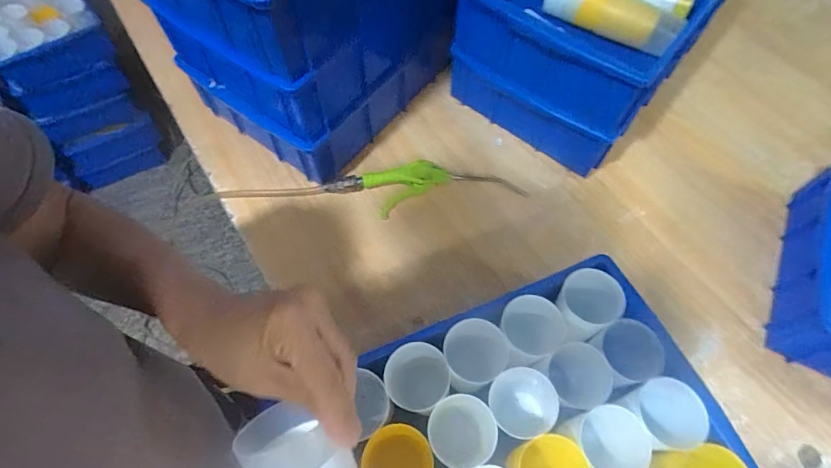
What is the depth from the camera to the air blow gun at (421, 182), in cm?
61.8
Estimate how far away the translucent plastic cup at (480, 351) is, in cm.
47.1
